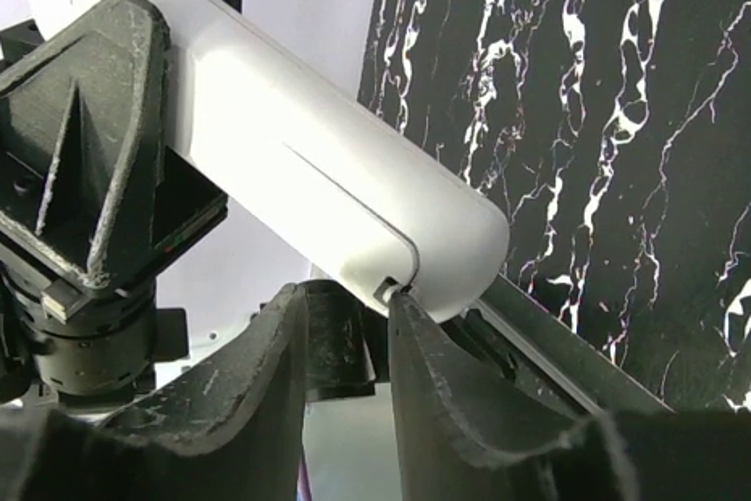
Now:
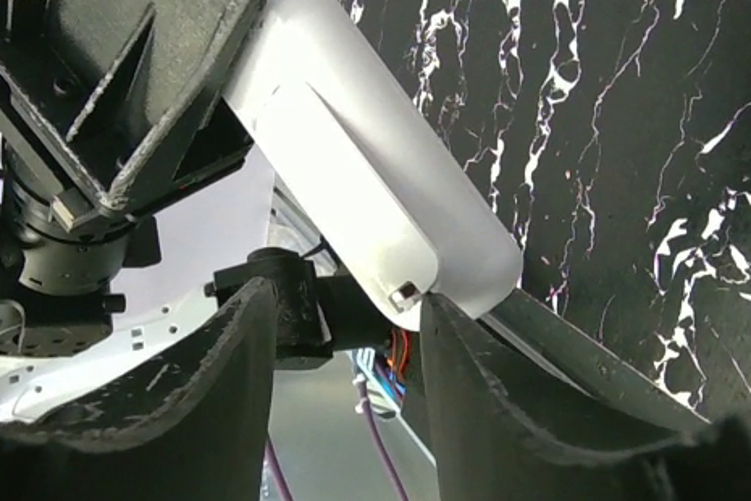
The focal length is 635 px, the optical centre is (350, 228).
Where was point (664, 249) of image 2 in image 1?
[736, 308]
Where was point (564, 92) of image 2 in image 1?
[629, 134]
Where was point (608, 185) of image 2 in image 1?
[675, 234]
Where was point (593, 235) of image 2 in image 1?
[657, 285]
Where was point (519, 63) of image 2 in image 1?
[581, 100]
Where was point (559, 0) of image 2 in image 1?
[627, 37]
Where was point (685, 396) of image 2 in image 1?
out of view
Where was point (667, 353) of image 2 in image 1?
hidden
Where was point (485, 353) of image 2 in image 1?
on the gripper
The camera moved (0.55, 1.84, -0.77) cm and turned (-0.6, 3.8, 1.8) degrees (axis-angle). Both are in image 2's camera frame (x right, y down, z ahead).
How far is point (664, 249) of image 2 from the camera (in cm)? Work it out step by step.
Match in image 1: (736, 308)
Lens distortion: small
Corrected for the turn = (736, 308) rotated by (0.6, -3.8, -1.8) degrees = (682, 287)
Shift in y = 287 - 249 = 38 px
Pixels from centre = 287 - 228 = 59 px
Depth = (focal length * move down - pixels from centre * move ahead) / shift = (635 * 1.84 - 59 * (-0.77)) / 38 = (1168.4 - (-45.43)) / 38 = 1213.83 / 38 = 31.9 cm
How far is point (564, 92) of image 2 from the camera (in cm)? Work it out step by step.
Match in image 1: (629, 134)
Lens distortion: small
Corrected for the turn = (629, 134) rotated by (0.6, -3.8, -1.8) degrees = (577, 122)
Shift in y = 122 - 92 = 30 px
Pixels from centre = 122 - 228 = -106 px
Depth = (focal length * move down - pixels from centre * move ahead) / shift = (635 * 1.84 - (-106) * (-0.77)) / 30 = (1168.4 - 81.62) / 30 = 1086.78 / 30 = 36.2 cm
